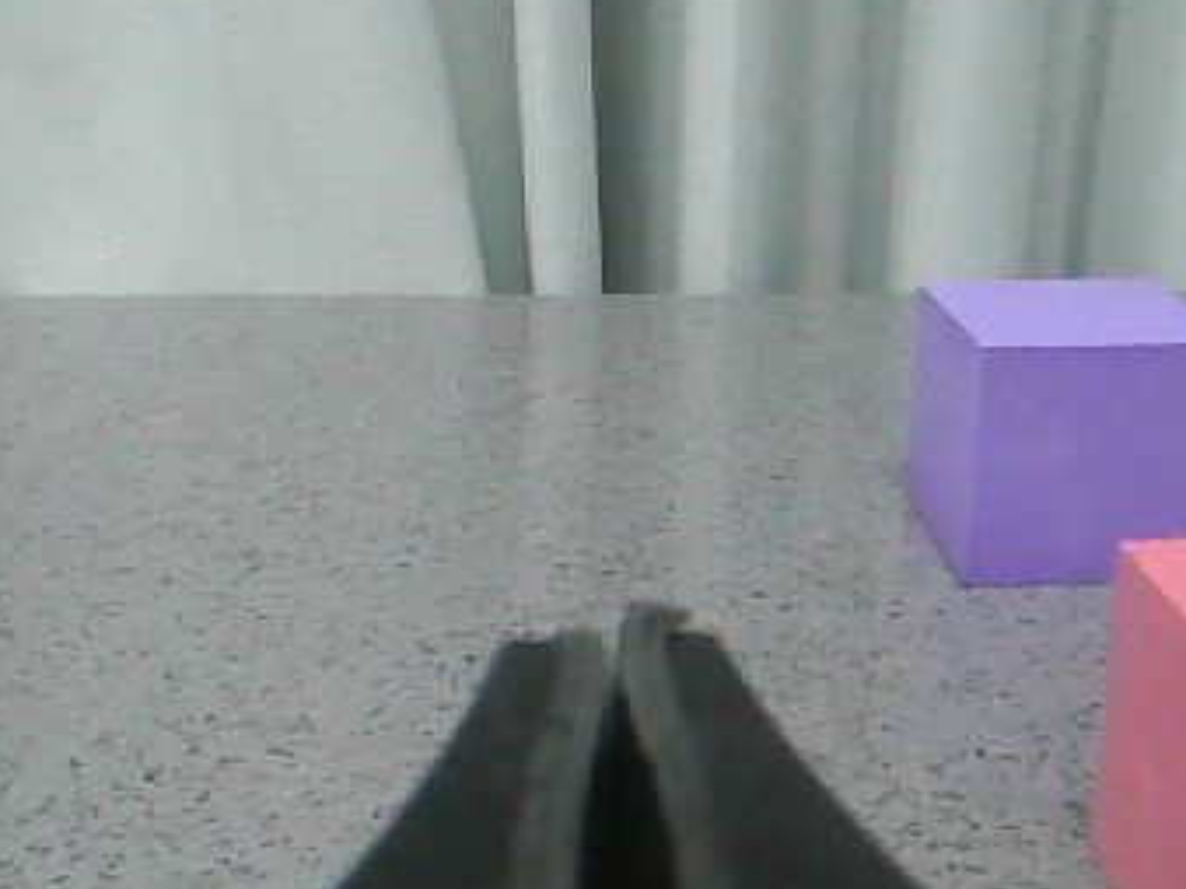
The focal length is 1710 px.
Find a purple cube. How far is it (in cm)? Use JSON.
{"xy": [1072, 400], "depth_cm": 39.3}
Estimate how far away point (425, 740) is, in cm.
33.7
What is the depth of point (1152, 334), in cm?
39.7
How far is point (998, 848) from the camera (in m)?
0.302
